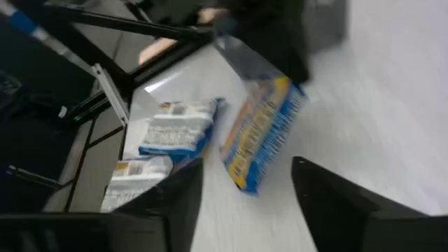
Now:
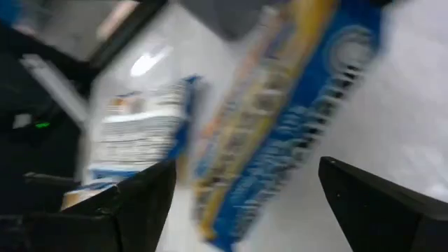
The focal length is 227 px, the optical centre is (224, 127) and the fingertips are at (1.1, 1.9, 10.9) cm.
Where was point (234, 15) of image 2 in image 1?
[252, 66]
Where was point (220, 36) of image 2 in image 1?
[240, 76]
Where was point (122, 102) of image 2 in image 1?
[167, 106]
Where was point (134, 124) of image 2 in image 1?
[177, 121]
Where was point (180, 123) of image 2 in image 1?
[209, 124]
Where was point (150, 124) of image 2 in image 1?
[189, 122]
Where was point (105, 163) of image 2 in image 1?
[152, 144]
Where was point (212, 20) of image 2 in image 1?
[239, 68]
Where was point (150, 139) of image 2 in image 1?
[189, 131]
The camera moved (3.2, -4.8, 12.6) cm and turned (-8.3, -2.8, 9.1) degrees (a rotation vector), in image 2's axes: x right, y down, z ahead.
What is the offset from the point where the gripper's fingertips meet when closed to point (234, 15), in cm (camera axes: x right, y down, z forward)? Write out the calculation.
In image 1: (252, 66)
Lens distortion: small
Corrected for the turn = (252, 66) rotated by (8.3, 2.8, -9.1) degrees = (252, 24)
Shift in x = 252 - 234 = 18 px
Pixels from centre = 252 - 224 = 28 px
Depth = (focal length × move right - pixels from centre × move ahead) / shift = (227 × 3.2 - 28 × 12.6) / 18 = (726.4 - 352.8) / 18 = 373.6 / 18 = 20.8 cm
Right of the camera = (x - centre x) × depth / focal length = (234 - 224) × 20.8 / 227 = 0.9 cm
Down from the camera = (y - centre y) × depth / focal length = (15 - 127) × 20.8 / 227 = -10.3 cm
From the fingertips = (right, down, depth) - fingertips = (0.9, -10.3, 20.8) - (1.1, 1.9, 10.9) = (-0.2, -12.2, 9.9) cm
Is that point where the fingertips would close? no
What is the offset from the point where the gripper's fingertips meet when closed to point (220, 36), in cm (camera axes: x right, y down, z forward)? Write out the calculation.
In image 1: (240, 76)
Lens distortion: small
Corrected for the turn = (240, 76) rotated by (8.3, 2.8, -9.1) degrees = (241, 37)
Shift in x = 241 - 220 = 21 px
Pixels from centre = 241 - 224 = 17 px
Depth = (focal length × move right - pixels from centre × move ahead) / shift = (227 × 3.2 - 17 × 12.6) / 21 = (726.4 - 214.2) / 21 = 512.2 / 21 = 24.4 cm
Right of the camera = (x - centre x) × depth / focal length = (220 - 224) × 24.4 / 227 = -0.4 cm
Down from the camera = (y - centre y) × depth / focal length = (36 - 127) × 24.4 / 227 = -9.8 cm
From the fingertips = (right, down, depth) - fingertips = (-0.4, -9.8, 24.4) - (1.1, 1.9, 10.9) = (-1.5, -11.7, 13.5) cm
Is that point where the fingertips would close? no
